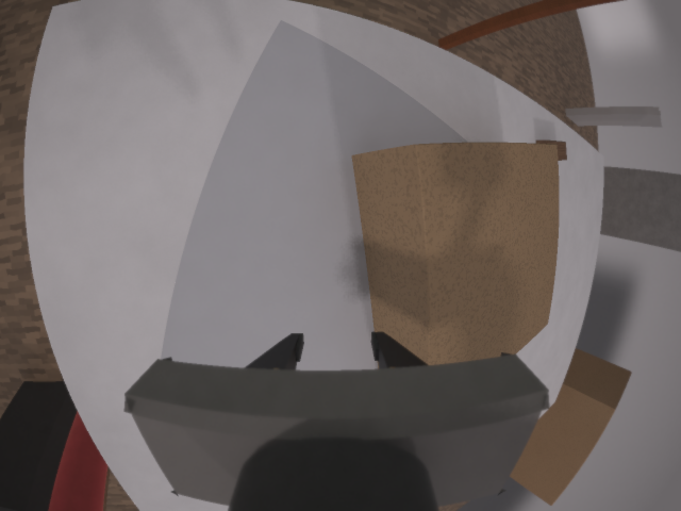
How far do the fingertips need to slide left or right to match up with the box at column 460, row 245? Answer in a sentence.
I need to move sideways to line up with the box at column 460, row 245, and the move is 8.3 centimetres to the right.
How far sideways must you move the gripper to be aligned with the spot at column 421, row 281? Answer in a sentence.
The left-right offset of the spot at column 421, row 281 with respect to the end effector is 5.4 centimetres to the right.
Teleop check: in the wrist view, should I jog up or down to line up with the box at column 460, row 245, and how far? Answer in a sentence.
The gripper-frame vertical offset from the gripper line to the box at column 460, row 245 comes out to 3.4 centimetres up.
